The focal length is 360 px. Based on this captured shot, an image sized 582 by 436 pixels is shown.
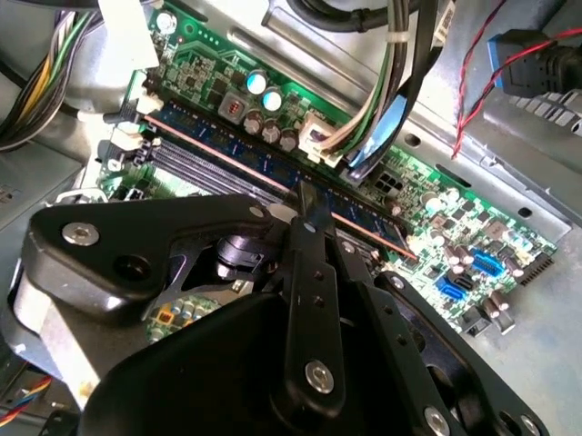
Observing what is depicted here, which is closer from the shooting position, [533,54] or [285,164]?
[533,54]

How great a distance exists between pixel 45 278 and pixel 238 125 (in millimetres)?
117

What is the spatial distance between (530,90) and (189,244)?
13.1 centimetres

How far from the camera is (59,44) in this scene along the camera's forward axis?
0.150m

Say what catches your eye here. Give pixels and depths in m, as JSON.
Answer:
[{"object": "ram", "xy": [219, 136], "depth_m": 0.154}]

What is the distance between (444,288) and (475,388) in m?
0.139

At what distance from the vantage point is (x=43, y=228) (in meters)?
0.066

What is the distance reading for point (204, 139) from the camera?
146 millimetres

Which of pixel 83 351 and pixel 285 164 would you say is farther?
pixel 285 164

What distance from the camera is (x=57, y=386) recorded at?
0.225 meters

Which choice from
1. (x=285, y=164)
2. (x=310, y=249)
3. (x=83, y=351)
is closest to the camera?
(x=83, y=351)

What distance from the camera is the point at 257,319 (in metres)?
0.079

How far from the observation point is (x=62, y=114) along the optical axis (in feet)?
0.573

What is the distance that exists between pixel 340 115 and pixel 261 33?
2.01 inches

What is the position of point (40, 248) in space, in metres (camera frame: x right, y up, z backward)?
(-0.044, -0.006, -0.063)

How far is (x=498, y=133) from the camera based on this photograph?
154 mm

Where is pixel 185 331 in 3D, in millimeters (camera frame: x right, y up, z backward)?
(-20, -22, -69)

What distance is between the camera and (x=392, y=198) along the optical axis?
0.186m
